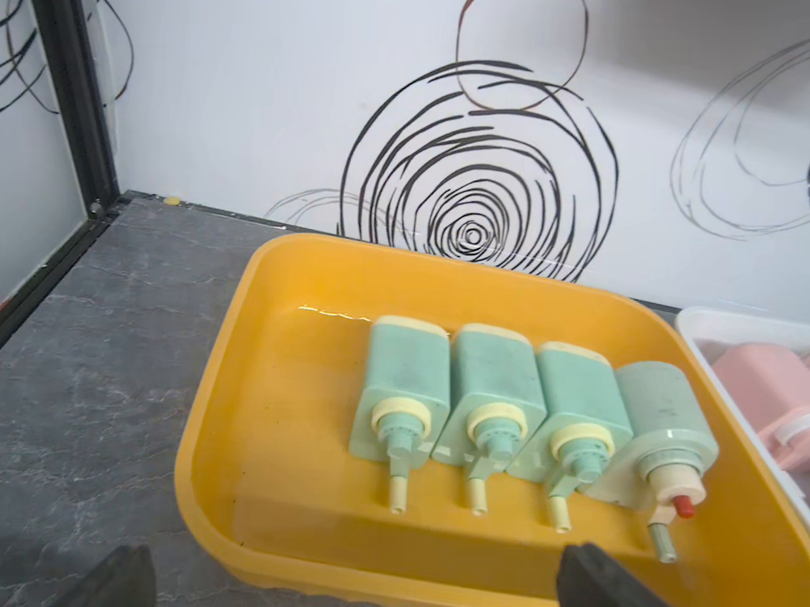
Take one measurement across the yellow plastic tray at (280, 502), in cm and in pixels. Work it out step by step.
Physical size ≈ 35.2 cm
Edge pixels: (197, 395), (778, 487)
Size in the image = √((778 - 197)² + (487 - 395)²) = 588 px
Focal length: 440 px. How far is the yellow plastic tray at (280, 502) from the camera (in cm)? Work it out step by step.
Distance = focal length · physical size / size in the image = 440 · 35.2 / 588 = 26.3 cm
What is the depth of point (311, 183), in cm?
50.8
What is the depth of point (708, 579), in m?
0.282
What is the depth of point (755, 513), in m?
0.270
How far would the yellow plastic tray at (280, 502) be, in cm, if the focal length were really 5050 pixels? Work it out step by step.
Distance = focal length · physical size / size in the image = 5050 · 35.2 / 588 = 302.3 cm
